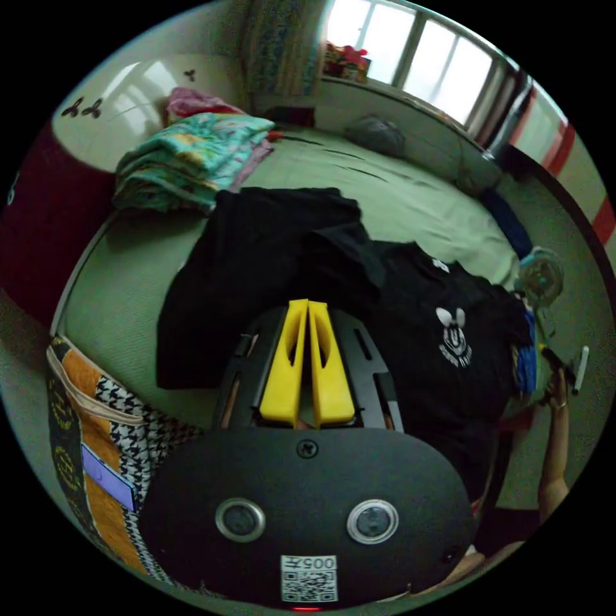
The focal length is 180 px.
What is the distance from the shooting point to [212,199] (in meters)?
0.299

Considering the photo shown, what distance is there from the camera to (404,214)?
0.436 meters

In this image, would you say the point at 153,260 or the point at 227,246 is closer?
the point at 227,246

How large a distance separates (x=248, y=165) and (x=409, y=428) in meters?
0.716

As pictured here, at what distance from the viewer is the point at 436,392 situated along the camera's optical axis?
0.845 feet

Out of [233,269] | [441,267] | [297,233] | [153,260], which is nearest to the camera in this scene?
[233,269]

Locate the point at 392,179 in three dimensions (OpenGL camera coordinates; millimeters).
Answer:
(323, 530, -551)

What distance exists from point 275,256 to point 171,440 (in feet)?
1.274

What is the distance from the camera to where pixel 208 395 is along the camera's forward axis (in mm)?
228

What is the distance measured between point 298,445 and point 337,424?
20 mm

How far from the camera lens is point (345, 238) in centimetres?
22.7

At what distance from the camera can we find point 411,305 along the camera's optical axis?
1.021 ft

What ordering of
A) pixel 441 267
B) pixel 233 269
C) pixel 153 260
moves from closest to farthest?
pixel 233 269, pixel 153 260, pixel 441 267

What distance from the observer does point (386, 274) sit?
32.2cm

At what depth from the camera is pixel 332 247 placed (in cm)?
21.4

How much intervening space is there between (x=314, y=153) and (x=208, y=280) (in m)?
0.733

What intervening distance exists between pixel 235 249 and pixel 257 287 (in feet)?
0.176

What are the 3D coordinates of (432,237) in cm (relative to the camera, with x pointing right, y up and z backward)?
(34.8, 21.5, -41.6)

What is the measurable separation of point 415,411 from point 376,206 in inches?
19.30

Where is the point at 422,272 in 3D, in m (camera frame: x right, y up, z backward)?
(0.248, 0.091, -0.348)

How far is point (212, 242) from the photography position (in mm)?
177

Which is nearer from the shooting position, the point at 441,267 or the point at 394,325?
the point at 394,325

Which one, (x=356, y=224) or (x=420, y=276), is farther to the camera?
(x=420, y=276)
